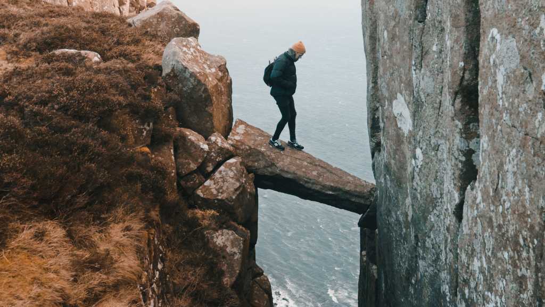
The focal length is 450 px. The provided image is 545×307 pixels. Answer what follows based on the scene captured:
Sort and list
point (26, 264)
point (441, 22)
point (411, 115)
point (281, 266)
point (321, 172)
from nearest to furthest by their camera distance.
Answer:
point (26, 264) < point (441, 22) < point (411, 115) < point (321, 172) < point (281, 266)

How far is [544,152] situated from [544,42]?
1309 mm

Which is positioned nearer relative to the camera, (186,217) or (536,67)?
(536,67)

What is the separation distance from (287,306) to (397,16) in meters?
42.9

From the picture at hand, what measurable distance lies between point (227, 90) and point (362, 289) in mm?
9572

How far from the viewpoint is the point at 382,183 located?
45.6 ft

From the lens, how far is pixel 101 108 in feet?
36.2

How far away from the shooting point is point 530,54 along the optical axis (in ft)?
18.6

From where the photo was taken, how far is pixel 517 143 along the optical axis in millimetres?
6129

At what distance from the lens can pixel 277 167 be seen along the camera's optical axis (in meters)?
15.4

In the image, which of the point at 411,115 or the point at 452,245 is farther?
the point at 411,115

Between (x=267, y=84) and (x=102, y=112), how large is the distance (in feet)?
20.0

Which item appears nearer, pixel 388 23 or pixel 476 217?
pixel 476 217

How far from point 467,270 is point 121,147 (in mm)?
7796

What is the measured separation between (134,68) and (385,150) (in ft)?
25.9

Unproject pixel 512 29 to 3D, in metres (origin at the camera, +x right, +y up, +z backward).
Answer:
(3.20, 1.65, -6.06)

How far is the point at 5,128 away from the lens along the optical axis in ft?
30.4

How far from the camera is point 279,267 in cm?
6831

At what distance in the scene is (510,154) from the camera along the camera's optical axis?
6.34m

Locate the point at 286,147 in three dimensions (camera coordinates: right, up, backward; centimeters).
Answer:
(49, 22, -1655)

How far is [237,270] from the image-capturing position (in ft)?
38.8

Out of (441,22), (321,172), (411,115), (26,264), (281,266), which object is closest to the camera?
(26,264)

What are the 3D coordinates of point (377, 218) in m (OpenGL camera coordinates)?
(3.41, -2.10, -14.77)
